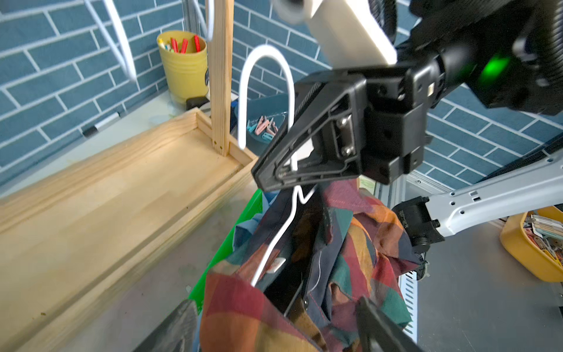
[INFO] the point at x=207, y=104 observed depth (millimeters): 552
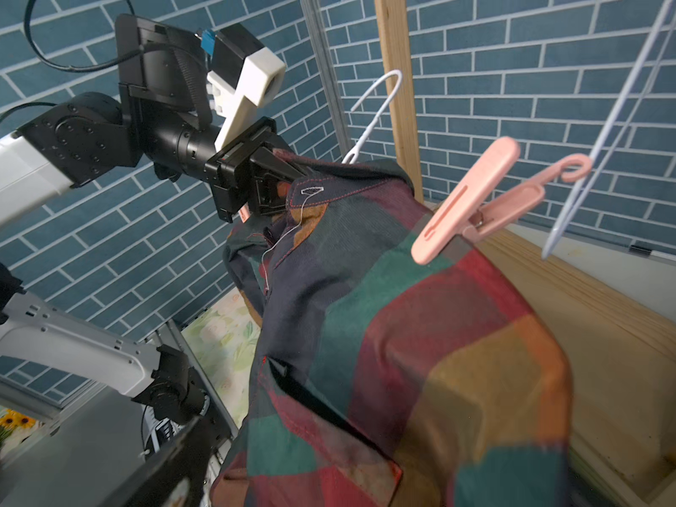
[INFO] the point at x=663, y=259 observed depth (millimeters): 521
